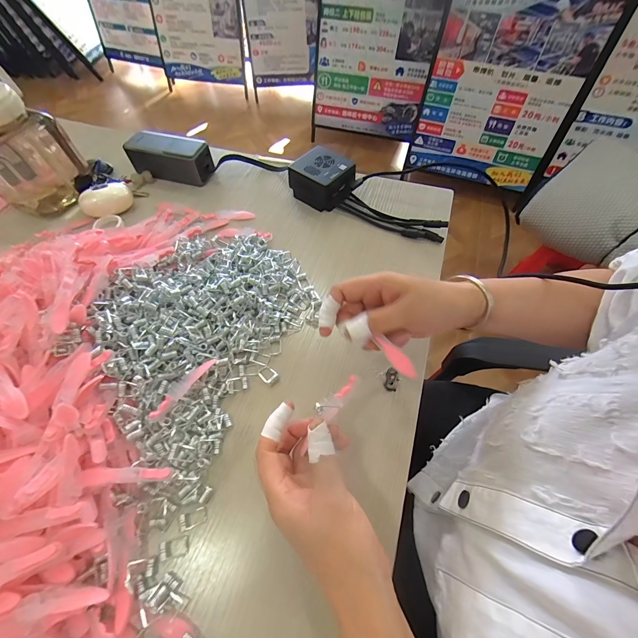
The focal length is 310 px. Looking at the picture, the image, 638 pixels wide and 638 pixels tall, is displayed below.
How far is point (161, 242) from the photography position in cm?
41.9

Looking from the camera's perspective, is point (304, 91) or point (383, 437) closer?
point (383, 437)

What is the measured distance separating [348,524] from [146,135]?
2.022ft

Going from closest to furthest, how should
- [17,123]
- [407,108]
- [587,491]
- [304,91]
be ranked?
[587,491] → [17,123] → [407,108] → [304,91]

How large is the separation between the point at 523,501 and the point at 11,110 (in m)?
0.696

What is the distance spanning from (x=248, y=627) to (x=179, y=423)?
0.558 ft

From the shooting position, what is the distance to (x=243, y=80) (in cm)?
204.8

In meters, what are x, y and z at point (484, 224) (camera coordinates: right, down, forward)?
(0.753, -0.430, 1.416)

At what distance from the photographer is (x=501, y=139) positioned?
1352 mm

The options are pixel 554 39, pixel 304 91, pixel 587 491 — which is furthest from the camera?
pixel 304 91

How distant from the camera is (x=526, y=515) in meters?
0.208

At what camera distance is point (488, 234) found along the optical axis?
55.55 inches

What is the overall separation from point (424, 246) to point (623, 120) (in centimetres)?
144.1

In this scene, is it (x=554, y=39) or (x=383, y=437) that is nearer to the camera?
(x=383, y=437)

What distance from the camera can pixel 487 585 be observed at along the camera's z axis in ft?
0.658

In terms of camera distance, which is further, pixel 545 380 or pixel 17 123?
pixel 17 123

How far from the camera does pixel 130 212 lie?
48.3 centimetres

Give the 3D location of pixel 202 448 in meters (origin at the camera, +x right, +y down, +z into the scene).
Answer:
(-0.111, 0.123, 0.295)

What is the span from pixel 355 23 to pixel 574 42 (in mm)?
942

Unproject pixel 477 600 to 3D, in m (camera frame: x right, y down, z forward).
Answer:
(0.102, 0.182, 0.200)

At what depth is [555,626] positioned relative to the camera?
167mm

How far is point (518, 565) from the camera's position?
0.633ft

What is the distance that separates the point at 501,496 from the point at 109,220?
1.890ft
